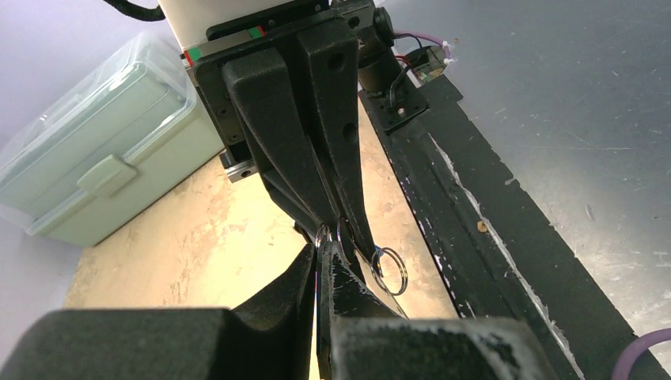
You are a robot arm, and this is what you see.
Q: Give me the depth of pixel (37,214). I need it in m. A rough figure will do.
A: That's 0.64 meters.
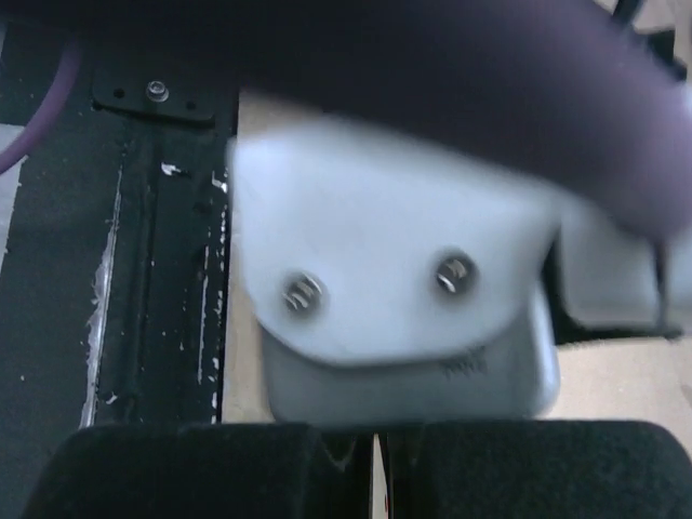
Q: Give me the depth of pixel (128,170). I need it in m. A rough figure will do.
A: That's 0.29 meters.
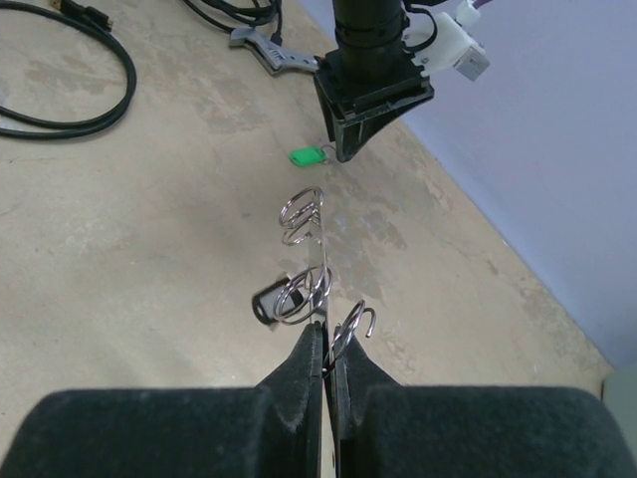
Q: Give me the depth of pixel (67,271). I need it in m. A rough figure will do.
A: That's 0.31 meters.
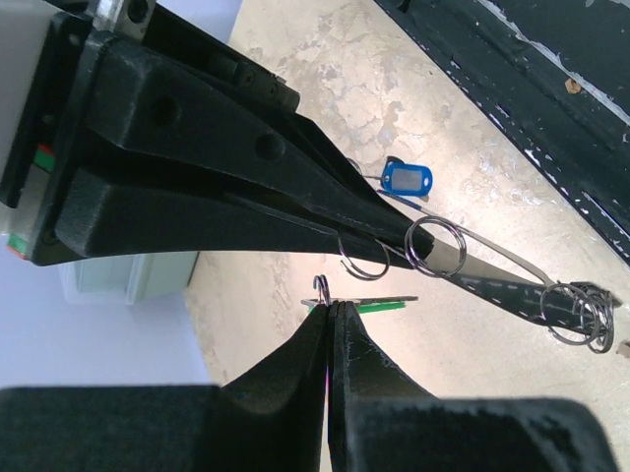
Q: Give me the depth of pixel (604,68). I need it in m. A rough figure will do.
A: That's 0.26 meters.
